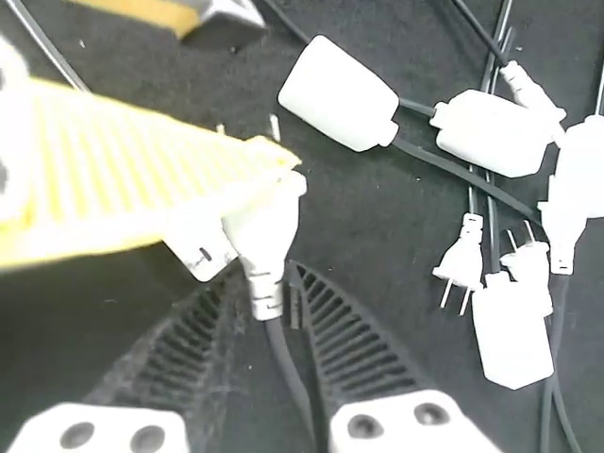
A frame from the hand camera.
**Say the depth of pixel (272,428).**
Somewhere near 198 millimetres.

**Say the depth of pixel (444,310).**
Somewhere near 225 millimetres.

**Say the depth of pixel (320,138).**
Somewhere near 207 millimetres.

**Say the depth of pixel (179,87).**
Somewhere near 189 millimetres.

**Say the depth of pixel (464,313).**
Somewhere near 228 millimetres.

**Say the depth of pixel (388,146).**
Somewhere near 217 millimetres.

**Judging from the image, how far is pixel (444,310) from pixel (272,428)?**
The distance is about 105 millimetres.

